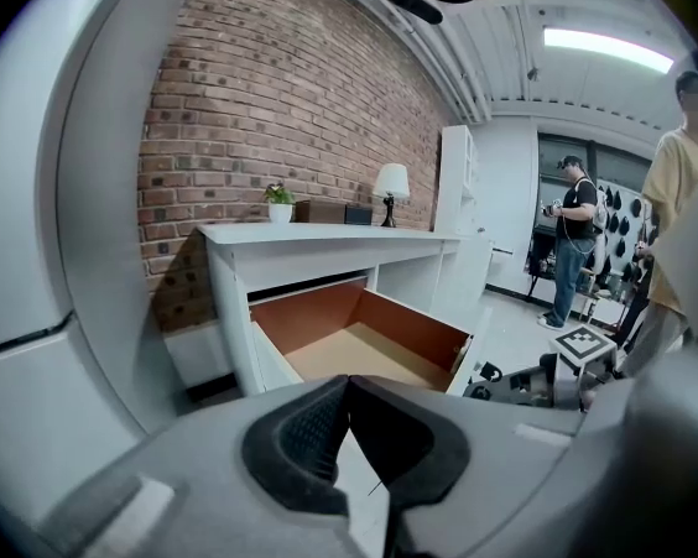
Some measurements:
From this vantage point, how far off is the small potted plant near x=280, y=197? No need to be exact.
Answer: 25 inches
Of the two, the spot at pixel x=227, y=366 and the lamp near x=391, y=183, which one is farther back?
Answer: The lamp near x=391, y=183
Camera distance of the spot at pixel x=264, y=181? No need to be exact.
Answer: 28 inches
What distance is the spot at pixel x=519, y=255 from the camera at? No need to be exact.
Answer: 88 inches
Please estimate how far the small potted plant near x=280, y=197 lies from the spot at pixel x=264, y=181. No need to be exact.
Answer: 7 inches
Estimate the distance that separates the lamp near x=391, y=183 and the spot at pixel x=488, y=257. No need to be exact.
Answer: 60 inches
